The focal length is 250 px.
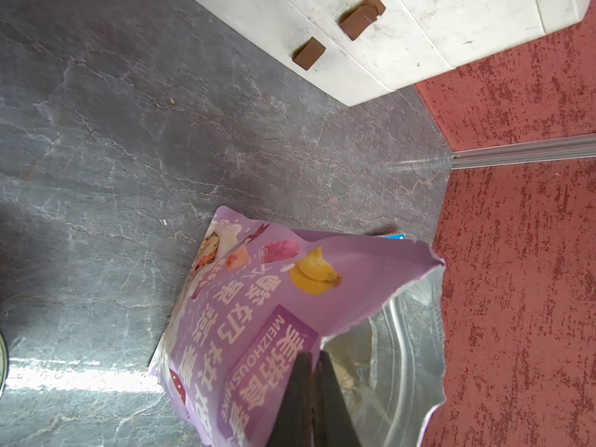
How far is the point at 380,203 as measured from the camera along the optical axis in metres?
0.46

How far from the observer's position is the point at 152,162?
0.24m

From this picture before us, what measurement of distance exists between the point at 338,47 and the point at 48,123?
26.5 cm

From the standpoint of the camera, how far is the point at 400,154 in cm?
48.6

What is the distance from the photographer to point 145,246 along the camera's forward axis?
24.3 cm

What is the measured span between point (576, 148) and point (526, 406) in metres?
0.48

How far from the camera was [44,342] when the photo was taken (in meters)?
0.21

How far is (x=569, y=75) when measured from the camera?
0.40 m

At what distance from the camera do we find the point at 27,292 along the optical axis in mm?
200

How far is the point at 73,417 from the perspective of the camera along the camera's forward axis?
0.727 ft

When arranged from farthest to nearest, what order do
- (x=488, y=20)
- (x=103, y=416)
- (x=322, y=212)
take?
(x=322, y=212)
(x=103, y=416)
(x=488, y=20)

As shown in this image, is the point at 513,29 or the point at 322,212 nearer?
the point at 513,29

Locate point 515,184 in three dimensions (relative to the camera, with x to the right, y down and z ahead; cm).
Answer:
(51.8, -8.7, 56.5)

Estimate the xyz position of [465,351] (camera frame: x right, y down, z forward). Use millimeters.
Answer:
(363, 259, 524)

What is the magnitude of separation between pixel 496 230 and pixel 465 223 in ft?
0.23

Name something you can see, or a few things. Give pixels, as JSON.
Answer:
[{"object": "soft lilac foil pouch", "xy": [266, 295]}]

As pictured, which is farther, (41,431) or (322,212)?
(322,212)

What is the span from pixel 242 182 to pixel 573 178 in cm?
67.3
